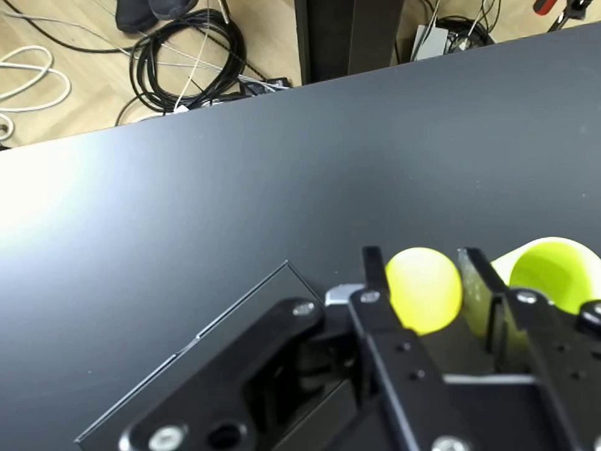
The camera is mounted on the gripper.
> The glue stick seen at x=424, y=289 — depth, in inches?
about 6.4 inches
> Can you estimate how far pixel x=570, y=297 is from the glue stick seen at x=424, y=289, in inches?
about 10.9 inches
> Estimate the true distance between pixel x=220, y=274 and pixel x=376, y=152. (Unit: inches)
about 7.7 inches
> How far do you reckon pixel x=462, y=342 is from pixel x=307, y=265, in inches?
about 6.3 inches
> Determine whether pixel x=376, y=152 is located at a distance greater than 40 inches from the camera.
no
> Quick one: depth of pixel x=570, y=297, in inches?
about 14.4 inches
